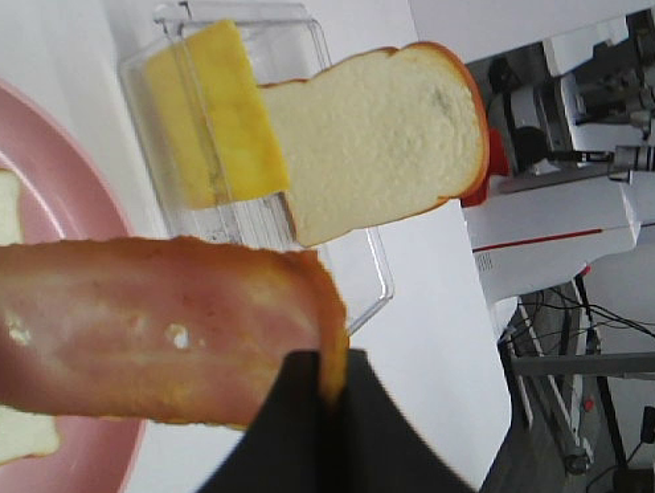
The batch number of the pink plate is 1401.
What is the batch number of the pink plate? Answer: 1401
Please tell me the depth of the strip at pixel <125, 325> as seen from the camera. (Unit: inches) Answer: roughly 6.4 inches
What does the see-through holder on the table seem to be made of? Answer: Clear plastic
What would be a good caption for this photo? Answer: A gripper holds a bacon slice over a pink plate, beside a container of bread and cheese.
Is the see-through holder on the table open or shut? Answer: Open
